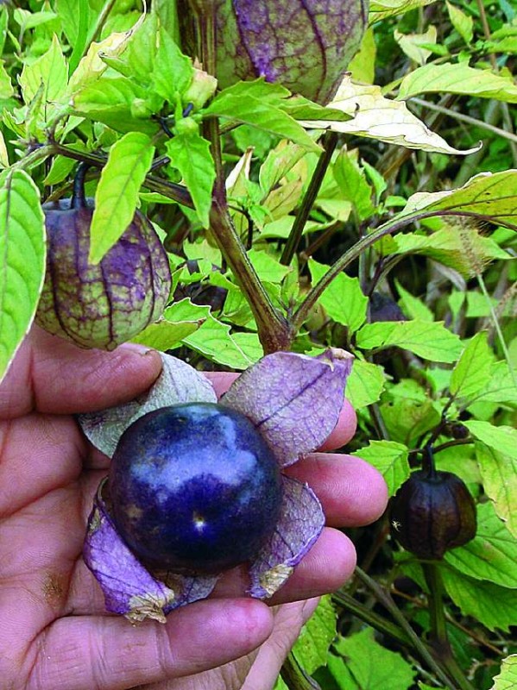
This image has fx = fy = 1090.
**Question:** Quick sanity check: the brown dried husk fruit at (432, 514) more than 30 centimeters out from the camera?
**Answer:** Yes.

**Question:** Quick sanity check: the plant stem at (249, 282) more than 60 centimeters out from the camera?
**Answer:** No.

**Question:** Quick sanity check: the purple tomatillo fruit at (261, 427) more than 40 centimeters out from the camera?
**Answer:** No.

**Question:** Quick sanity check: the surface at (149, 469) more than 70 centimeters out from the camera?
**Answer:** No.

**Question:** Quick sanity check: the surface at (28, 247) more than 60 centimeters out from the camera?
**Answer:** No.

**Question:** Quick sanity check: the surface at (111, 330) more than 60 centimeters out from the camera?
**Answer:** No.

